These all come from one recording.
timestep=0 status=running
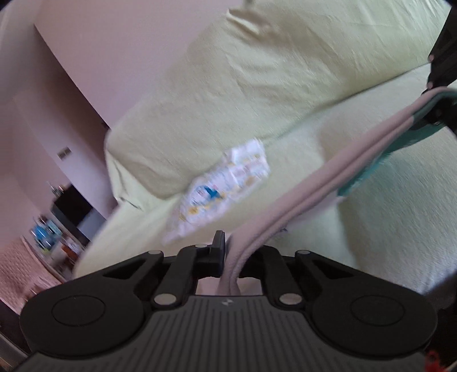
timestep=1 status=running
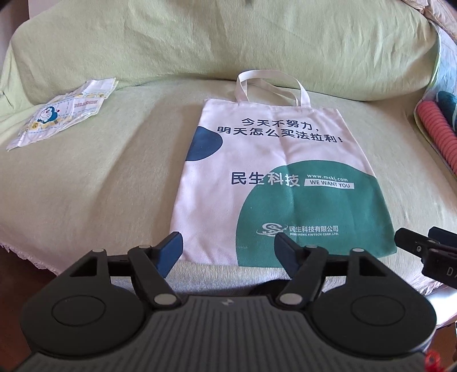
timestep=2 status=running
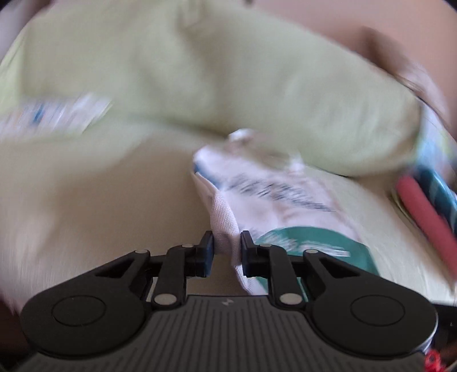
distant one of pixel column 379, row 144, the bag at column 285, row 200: pixel column 379, row 144
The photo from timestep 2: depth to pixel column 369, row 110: 56.3 centimetres
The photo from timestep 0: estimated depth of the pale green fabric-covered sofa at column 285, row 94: 59.9 centimetres
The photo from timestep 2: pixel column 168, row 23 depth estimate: 47.6 centimetres
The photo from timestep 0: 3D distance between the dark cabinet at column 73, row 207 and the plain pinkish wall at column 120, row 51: 154.1 centimetres
